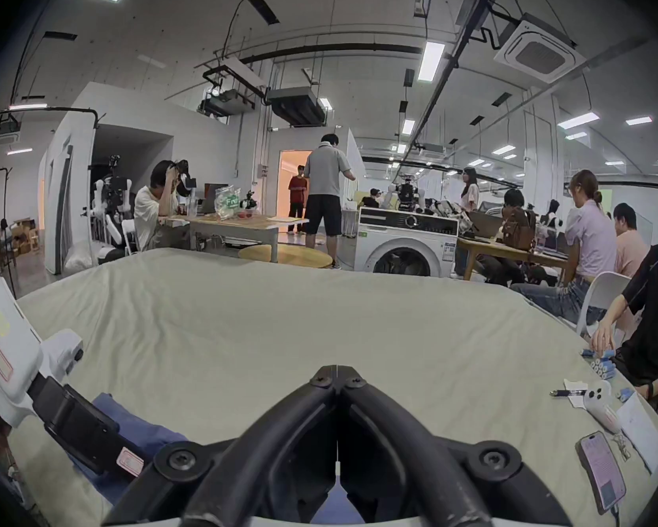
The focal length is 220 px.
Any idea how far point (281, 100) is from point (308, 292) in cm? Roughly is fine. Answer in a sentence.

The estimated distance from point (308, 292) to point (281, 100) is 542cm.

For point (268, 241) and point (281, 419), whose distance to the camera is larger? Answer in a sentence.

Between point (281, 419) and point (268, 241), the one that lies farther from the camera is point (268, 241).

Using depth, how far is point (268, 241) from point (254, 332) in cm? Roughly is fine. Answer in a sentence.

The real-world distance between point (268, 241) and point (254, 332) is approximately 94cm.

What's the depth to point (496, 128) in cm? Roughly is fine. Answer in a sentence.

From the lens, point (496, 128) is about 515cm away.

From the camera's point of view, is point (281, 100) more than 180cm away? Answer yes or no.

Yes

Find the real distance, not the image one, between point (496, 128) and point (279, 186). (in cm) Roughly is fine. Answer in a sentence.

Point (496, 128) and point (279, 186) are 733cm apart.

how much behind point (254, 332) is point (279, 186)
(in cm) Roughly is fine. Answer in a sentence.

Along the optical axis, point (279, 186) is offset behind point (254, 332) by 588cm.

